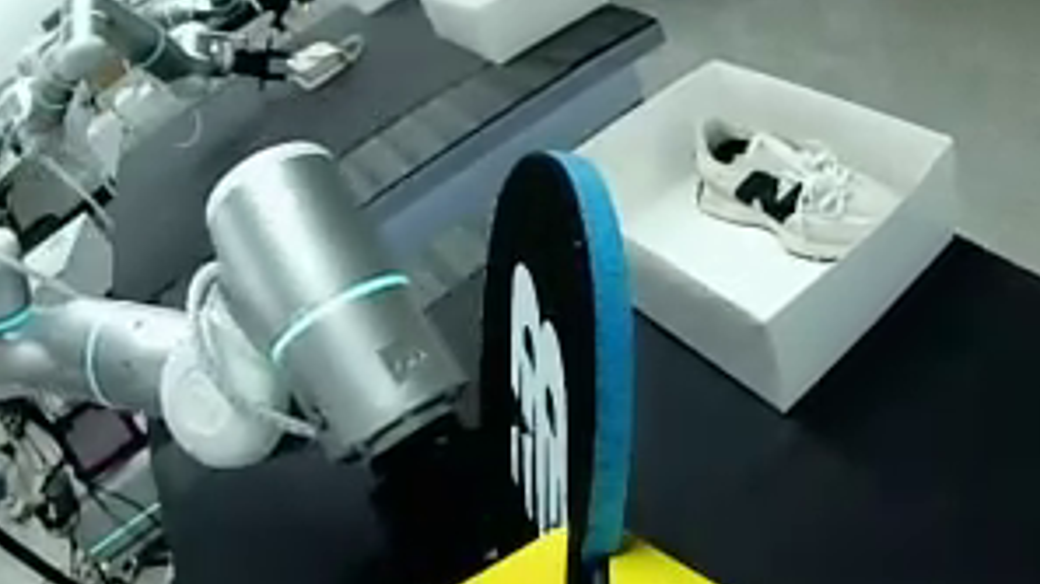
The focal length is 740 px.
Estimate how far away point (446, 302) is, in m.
0.993
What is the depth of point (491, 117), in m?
1.369
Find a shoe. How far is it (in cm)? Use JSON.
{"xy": [761, 180], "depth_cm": 84.8}
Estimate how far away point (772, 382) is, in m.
0.670
